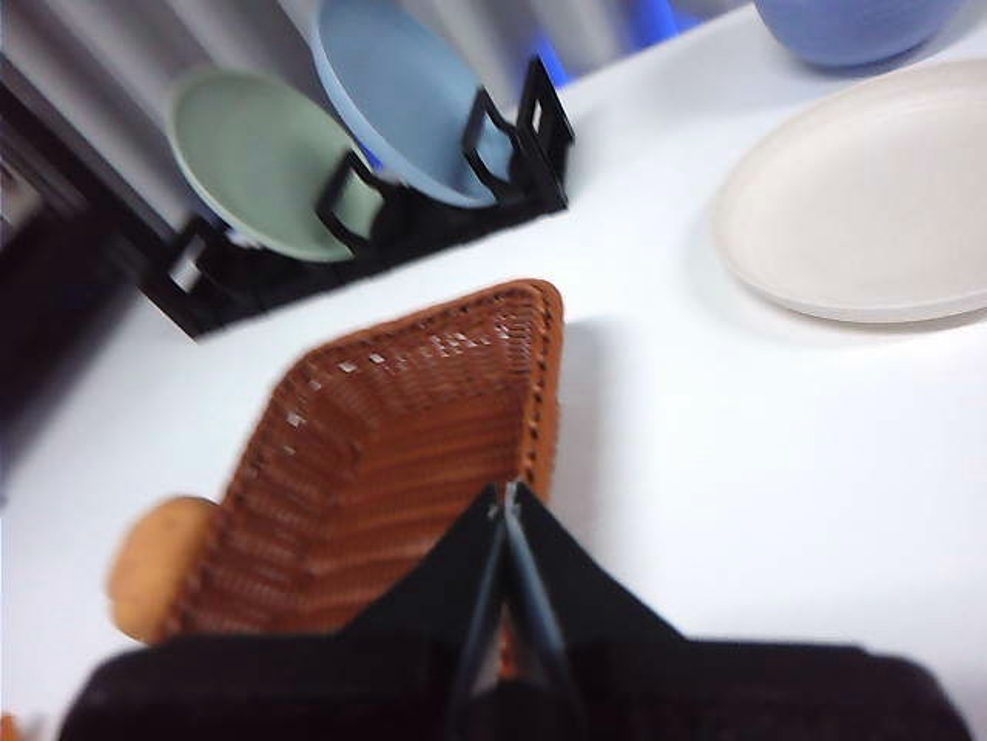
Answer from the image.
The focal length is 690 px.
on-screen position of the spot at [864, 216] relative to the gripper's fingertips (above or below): Above.
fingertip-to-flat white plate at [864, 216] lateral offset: 19.3 cm right.
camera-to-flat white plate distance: 37.8 cm.
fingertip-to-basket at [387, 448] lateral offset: 7.3 cm left.
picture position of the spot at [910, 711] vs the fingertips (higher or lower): Lower.
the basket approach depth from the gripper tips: 27.7 cm.
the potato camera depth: 37.7 cm.
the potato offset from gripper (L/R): 19.4 cm left.
